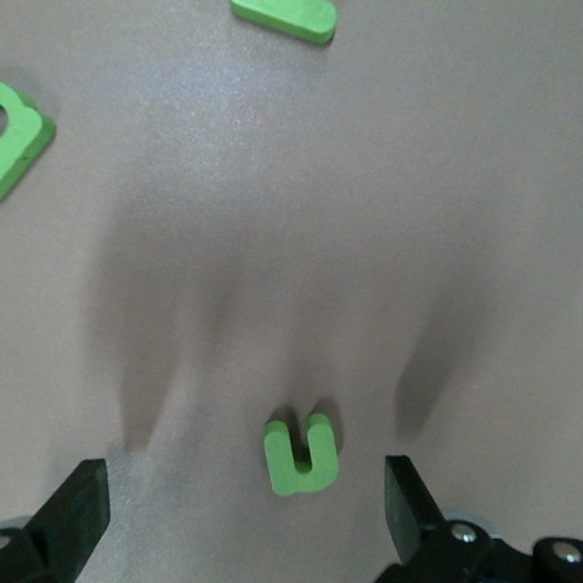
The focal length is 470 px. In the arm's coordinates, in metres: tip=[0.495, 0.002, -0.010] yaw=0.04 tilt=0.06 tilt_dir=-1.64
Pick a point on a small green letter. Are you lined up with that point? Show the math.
Small green letter: at (1, 158)
Where the gripper would land: (247, 464)
Error right in the image ≈ -0.068 m
Error up in the image ≈ 0.103 m
Image right, in the arm's axes = (cos(yaw), sin(yaw)) = (cos(0.04), sin(0.04)) = (0.999, 0.040)
Image up, in the arm's axes = (-sin(yaw), cos(yaw)) = (-0.040, 0.999)
Move = error right · image right + error up · image up = -0.068 · (0.999, 0.040) + 0.103 · (-0.040, 0.999) = (-0.072, 0.100) m
Goal = tip + move = (0.495, 0.002) + (-0.072, 0.100) = (0.423, 0.102) m
Distance to move = √((-0.072)² + 0.100²) = 0.123 m
Lined up (within 0.02 m)? 0.123 ≥ 0.02, so no
